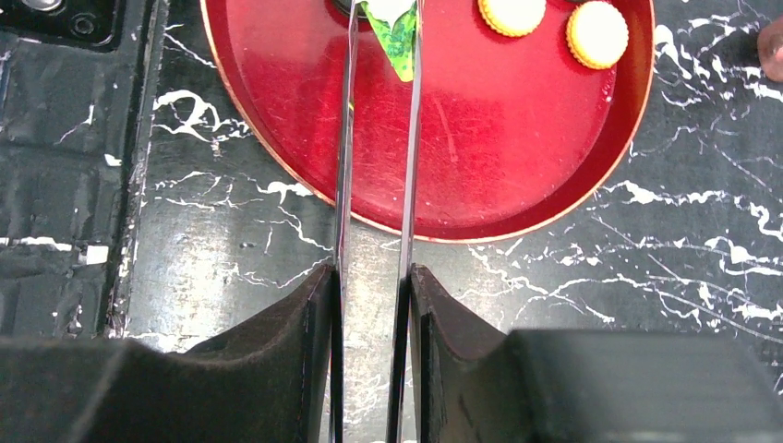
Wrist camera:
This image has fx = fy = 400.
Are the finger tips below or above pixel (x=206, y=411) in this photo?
Above
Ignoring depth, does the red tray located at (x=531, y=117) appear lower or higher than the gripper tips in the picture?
Higher
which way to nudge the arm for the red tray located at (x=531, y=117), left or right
Right
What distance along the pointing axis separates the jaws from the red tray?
158 mm
